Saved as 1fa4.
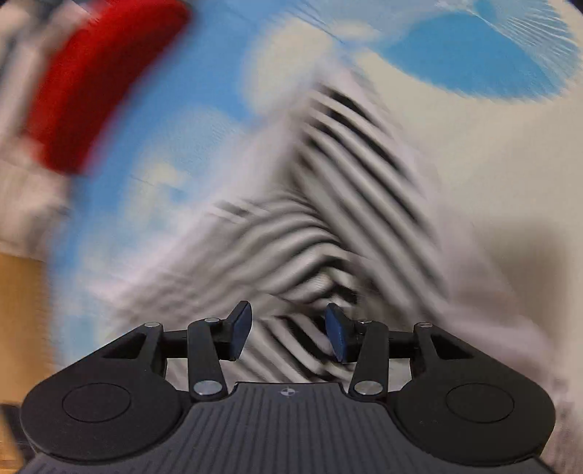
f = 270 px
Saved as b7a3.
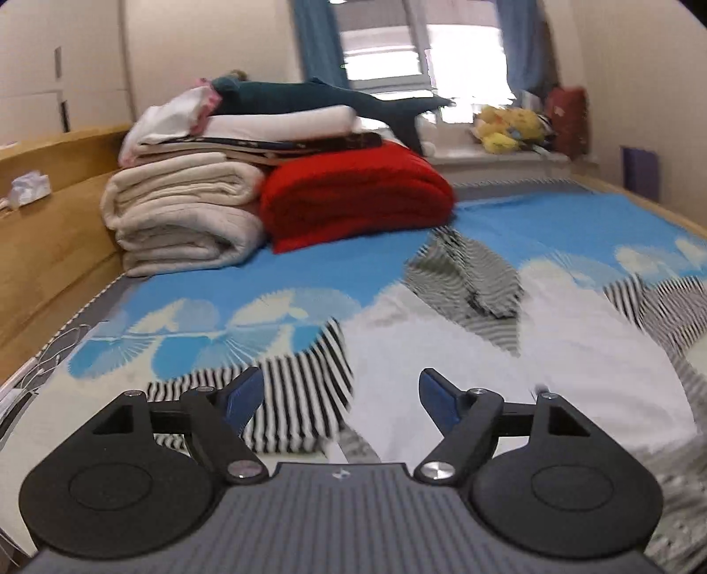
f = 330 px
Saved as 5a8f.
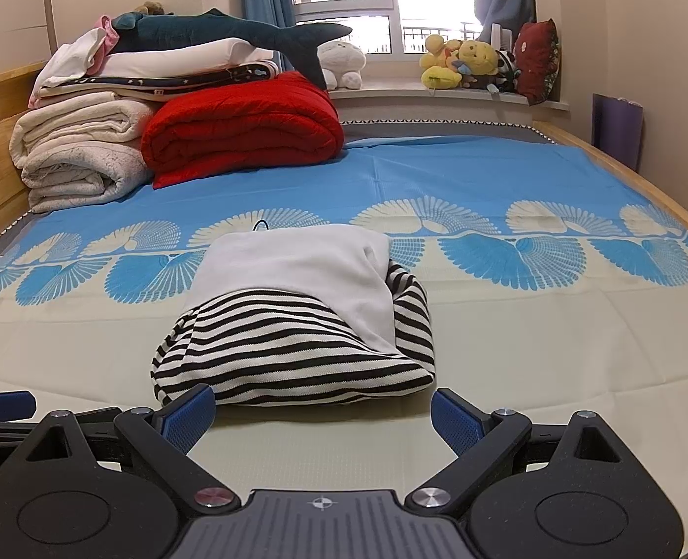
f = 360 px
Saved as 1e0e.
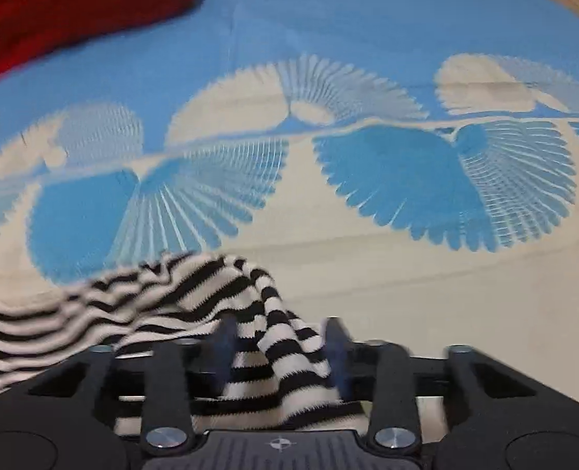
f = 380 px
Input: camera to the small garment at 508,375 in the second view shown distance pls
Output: Approximately 38.9 centimetres
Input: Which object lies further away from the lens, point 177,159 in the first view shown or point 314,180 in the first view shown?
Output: Point 177,159 in the first view shown
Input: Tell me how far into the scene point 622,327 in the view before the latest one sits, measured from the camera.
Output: Approximately 39.1 centimetres
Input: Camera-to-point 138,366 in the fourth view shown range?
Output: Approximately 8.3 centimetres
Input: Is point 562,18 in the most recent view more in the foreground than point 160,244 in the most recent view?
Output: No
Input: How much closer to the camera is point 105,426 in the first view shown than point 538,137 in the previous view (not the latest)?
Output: 114.3 centimetres
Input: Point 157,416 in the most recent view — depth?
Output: Approximately 6.2 centimetres
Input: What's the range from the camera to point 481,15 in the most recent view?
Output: Approximately 54.2 centimetres
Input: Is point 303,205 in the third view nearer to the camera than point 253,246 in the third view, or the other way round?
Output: Point 253,246 in the third view
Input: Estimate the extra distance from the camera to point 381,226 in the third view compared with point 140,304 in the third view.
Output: Approximately 14.3 centimetres
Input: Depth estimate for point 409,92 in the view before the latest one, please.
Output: Approximately 131.3 centimetres
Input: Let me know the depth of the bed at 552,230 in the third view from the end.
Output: Approximately 79.0 centimetres
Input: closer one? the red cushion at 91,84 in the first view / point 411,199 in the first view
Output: Point 411,199 in the first view
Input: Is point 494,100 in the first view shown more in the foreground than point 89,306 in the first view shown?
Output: Yes
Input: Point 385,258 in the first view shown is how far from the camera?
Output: Approximately 20.1 centimetres
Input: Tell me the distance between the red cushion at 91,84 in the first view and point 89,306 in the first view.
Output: Approximately 56.0 centimetres
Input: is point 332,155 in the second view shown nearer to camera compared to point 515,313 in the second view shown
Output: No
